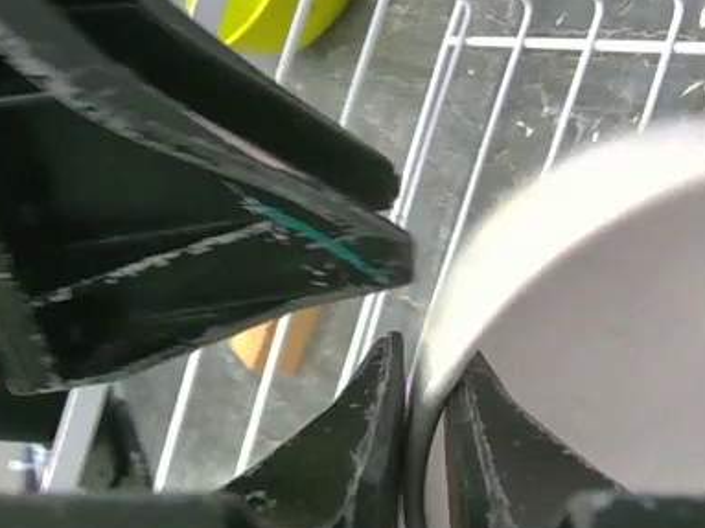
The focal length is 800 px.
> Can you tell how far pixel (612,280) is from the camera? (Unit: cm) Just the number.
15.1
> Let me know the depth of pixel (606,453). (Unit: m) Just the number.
0.161
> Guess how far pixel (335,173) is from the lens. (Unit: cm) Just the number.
19.7
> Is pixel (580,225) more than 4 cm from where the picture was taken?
Yes.
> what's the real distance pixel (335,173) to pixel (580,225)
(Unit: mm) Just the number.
101
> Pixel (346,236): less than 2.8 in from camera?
No.
